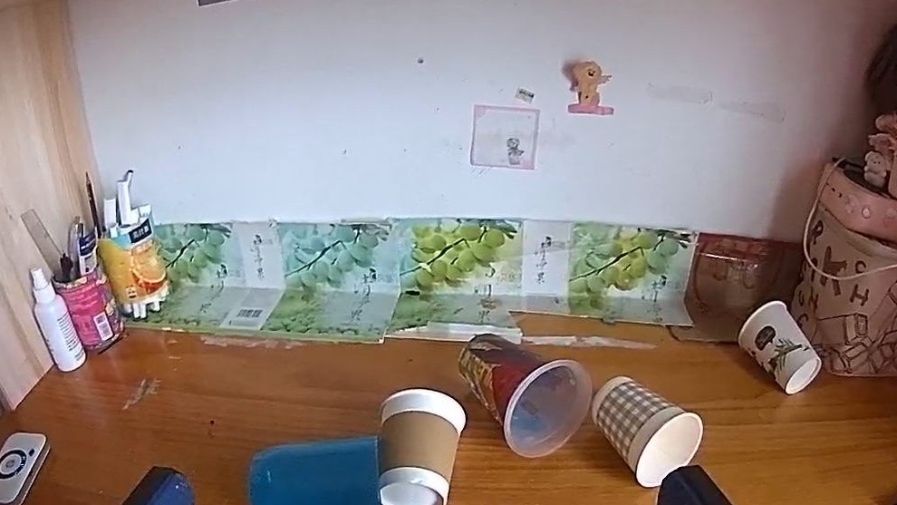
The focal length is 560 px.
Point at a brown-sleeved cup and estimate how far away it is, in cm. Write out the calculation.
Position in the image: (417, 451)
Endpoints: (378, 449), (456, 455)
Apparent size = √((456 − 378)² + (455 − 449)²) = 78 px
True size ≈ 6.0 cm
Depth = focal length × true size / apparent size = 560 × 6.0 / 78 = 43.1 cm
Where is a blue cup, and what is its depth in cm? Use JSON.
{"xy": [315, 483], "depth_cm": 39.0}
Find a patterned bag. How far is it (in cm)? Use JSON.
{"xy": [882, 305], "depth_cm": 46.1}
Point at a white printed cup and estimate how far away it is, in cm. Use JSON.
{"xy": [779, 345], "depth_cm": 50.1}
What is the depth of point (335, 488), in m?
0.389
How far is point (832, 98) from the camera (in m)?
0.487
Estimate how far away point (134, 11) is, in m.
0.549
